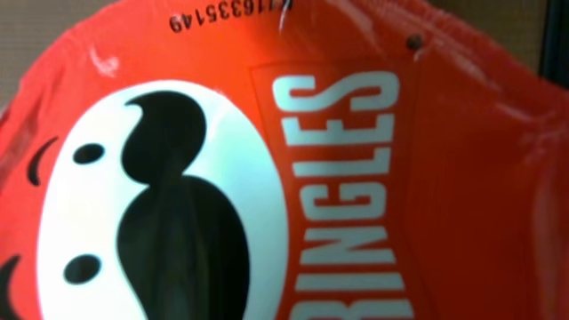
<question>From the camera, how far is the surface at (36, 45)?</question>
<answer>6.7 inches</answer>
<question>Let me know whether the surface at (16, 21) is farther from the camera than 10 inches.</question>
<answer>no</answer>
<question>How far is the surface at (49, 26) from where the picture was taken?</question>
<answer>6.6 inches</answer>
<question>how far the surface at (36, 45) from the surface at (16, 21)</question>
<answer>0.8 inches</answer>
